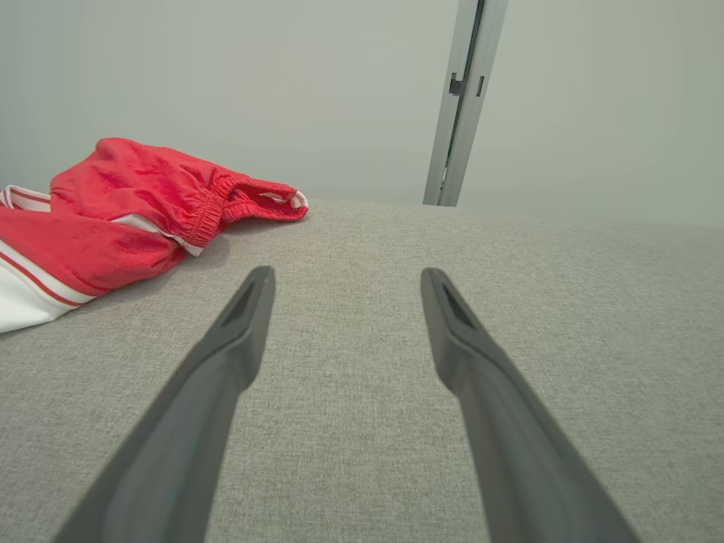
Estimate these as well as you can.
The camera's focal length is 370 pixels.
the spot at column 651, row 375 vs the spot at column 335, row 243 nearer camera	The spot at column 651, row 375.
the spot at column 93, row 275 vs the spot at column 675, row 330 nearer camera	The spot at column 93, row 275.
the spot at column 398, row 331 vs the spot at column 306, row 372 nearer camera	The spot at column 306, row 372.
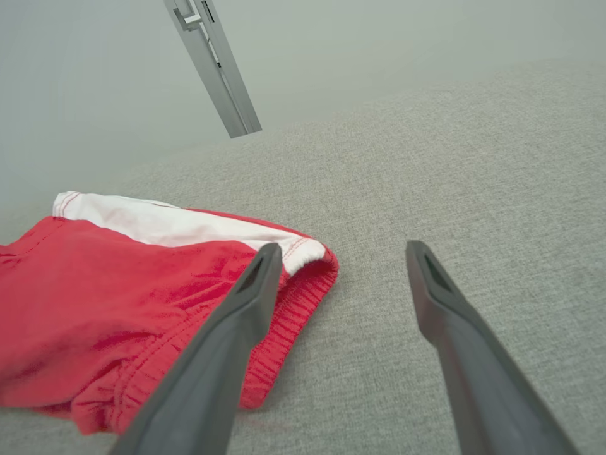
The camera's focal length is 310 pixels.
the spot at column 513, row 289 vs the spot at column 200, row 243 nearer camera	The spot at column 513, row 289.
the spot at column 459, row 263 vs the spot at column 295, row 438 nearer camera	The spot at column 295, row 438.
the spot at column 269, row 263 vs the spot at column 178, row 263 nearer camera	The spot at column 269, row 263.
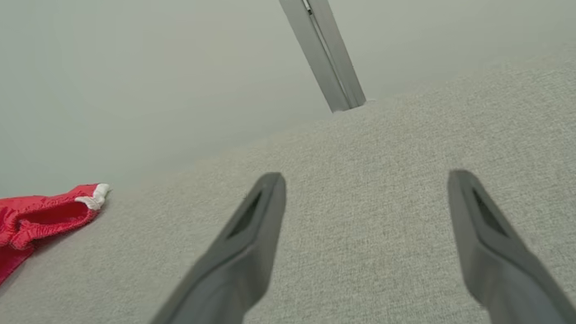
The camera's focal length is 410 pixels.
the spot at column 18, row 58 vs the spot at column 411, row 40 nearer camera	The spot at column 411, row 40.
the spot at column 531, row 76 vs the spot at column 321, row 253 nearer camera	The spot at column 321, row 253.
